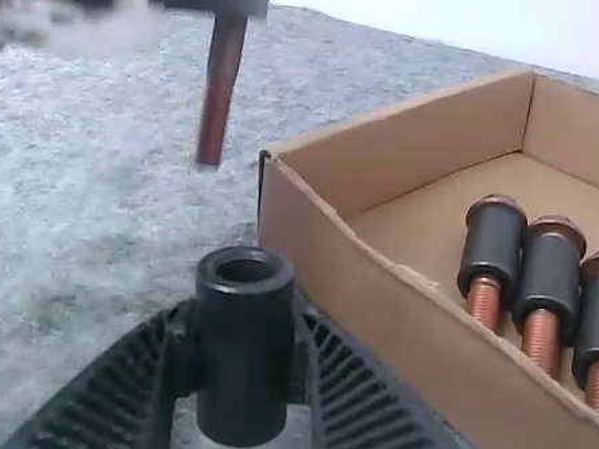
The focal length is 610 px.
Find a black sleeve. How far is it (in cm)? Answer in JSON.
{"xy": [240, 343], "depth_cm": 10.7}
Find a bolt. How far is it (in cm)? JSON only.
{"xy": [227, 58], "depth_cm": 17.5}
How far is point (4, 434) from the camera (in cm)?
15.2
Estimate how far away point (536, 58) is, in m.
0.409
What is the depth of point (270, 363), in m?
0.110
